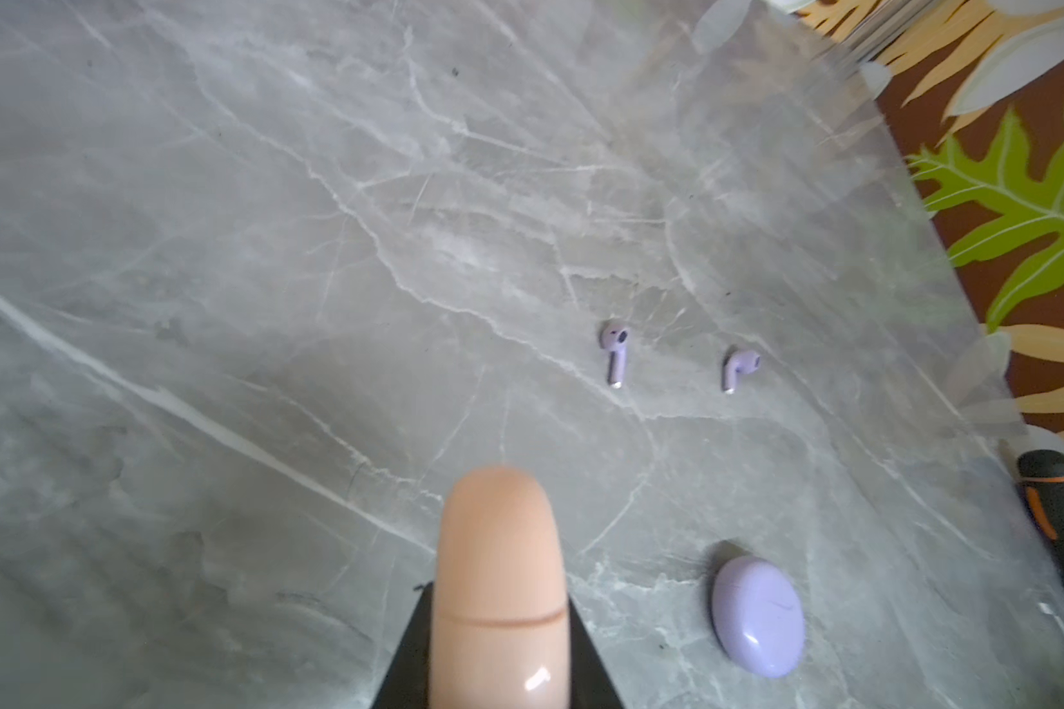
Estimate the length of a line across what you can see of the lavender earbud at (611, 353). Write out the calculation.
Actual span ≈ 3.2 cm
Edge pixels: (608, 382), (616, 321)
Span in the image = √((616 − 608)² + (382 − 321)²) = 62 px
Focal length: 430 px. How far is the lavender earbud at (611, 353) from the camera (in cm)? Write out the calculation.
Distance = focal length × actual span ÷ span in the image = 430 × 3.2 ÷ 62 = 22.2 cm
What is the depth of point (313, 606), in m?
0.15
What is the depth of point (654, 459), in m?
0.23
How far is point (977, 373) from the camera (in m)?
0.44
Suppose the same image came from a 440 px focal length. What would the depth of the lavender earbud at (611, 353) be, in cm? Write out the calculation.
Distance = focal length × actual span ÷ span in the image = 440 × 3.2 ÷ 62 = 22.7 cm
